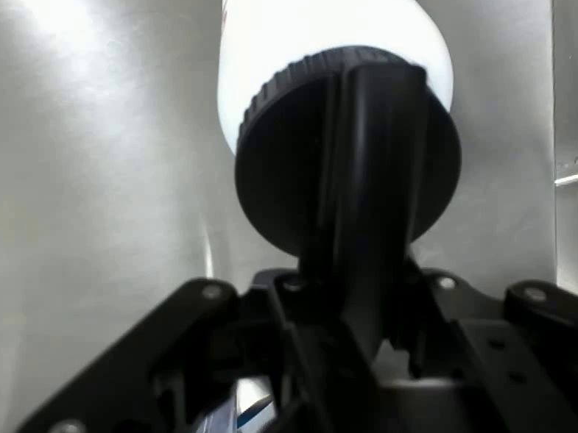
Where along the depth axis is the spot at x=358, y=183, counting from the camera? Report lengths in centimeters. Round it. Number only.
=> 13
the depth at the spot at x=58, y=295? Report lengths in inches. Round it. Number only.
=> 21
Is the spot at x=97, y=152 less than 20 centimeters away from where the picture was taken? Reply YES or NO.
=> NO
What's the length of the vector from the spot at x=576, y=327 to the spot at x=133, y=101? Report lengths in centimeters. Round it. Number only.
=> 37
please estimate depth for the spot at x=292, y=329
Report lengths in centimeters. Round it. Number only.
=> 10
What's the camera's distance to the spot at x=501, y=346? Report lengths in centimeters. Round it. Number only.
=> 10
